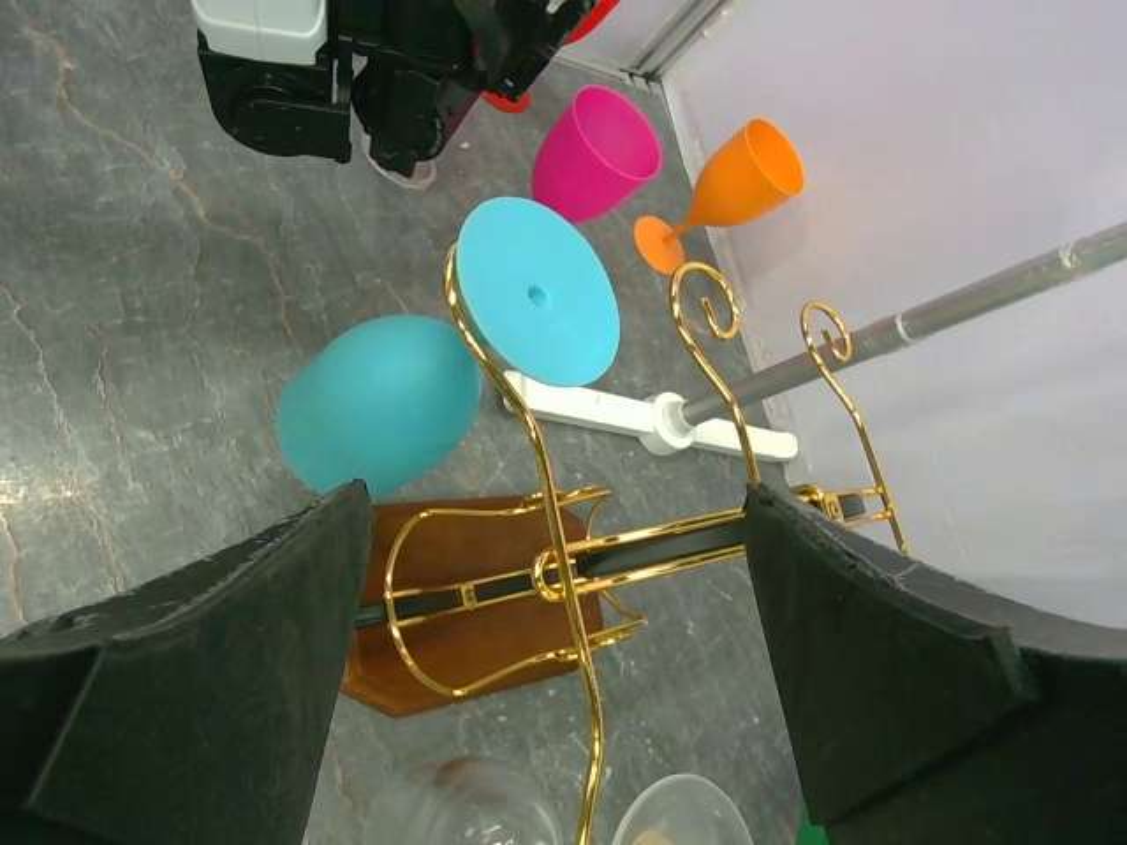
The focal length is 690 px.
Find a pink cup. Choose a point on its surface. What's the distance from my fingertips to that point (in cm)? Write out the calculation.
Where the fingertips would meet: at (554, 502), depth ≈ 14.9 cm
Pink cup: at (611, 145), depth ≈ 56.1 cm
Forward = object depth - fingertip depth = 56.1 - 14.9 = 41.2 cm
Right of the fingertips ≈ 4.2 cm
Down from the fingertips ≈ -24.6 cm
Total distance = √(forward² + right² + down²) = √(41.2² + 4.2² + (-24.6)²) = 48.2 cm
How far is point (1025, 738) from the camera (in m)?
0.06
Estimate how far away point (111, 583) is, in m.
0.38
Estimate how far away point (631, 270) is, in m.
0.73
